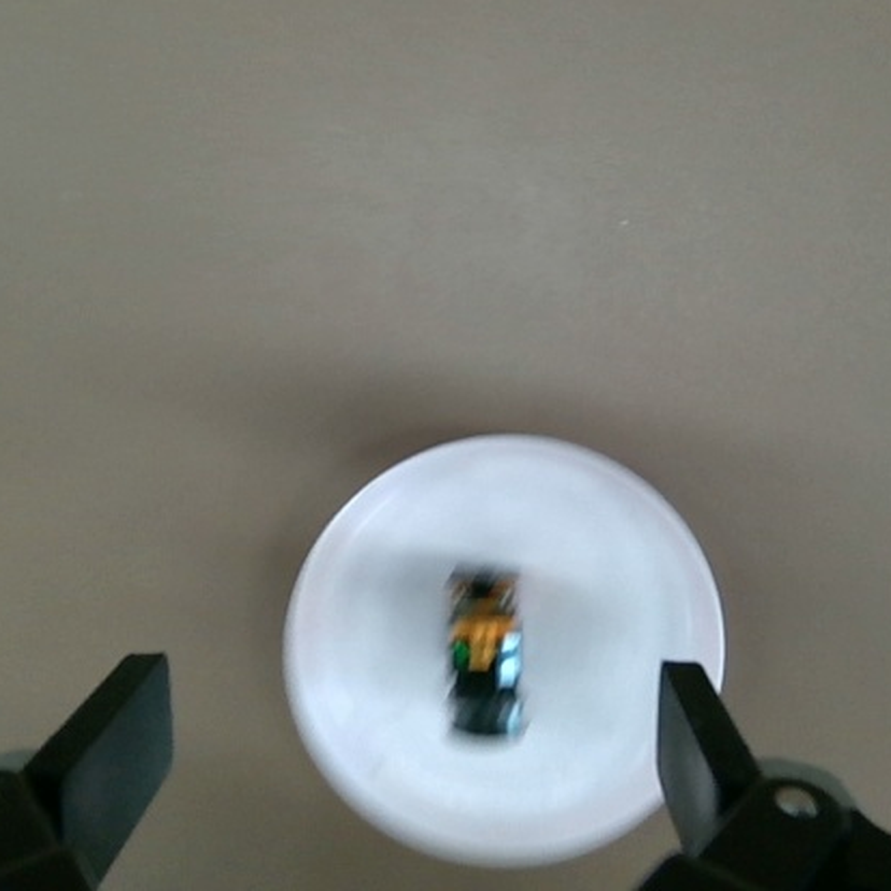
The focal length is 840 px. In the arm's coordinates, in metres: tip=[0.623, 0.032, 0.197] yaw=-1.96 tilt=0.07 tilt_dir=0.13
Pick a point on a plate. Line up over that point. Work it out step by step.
Plate: at (345, 567)
Spot straight below the gripper: (463, 496)
Offset right in the picture ≈ -0.051 m
Offset up in the picture ≈ -0.031 m
Picture right, in the arm's axes = (cos(yaw), sin(yaw)) = (cos(-1.96), sin(-1.96)) = (-0.379, -0.925)
Picture up, in the arm's axes = (-sin(yaw), cos(yaw)) = (0.925, -0.379)
Move = offset right · picture right + offset up · picture up = -0.051 · (-0.379, -0.925) + (-0.031) · (0.925, -0.379) = (-0.009, 0.059) m
Target = tip + move = (0.623, 0.032) + (-0.009, 0.059) = (0.614, 0.091) m
Length of the move = √((-0.009)² + 0.059²) = 0.060 m
Already lined up (within 0.02 m)? 0.060 ≥ 0.02, so no
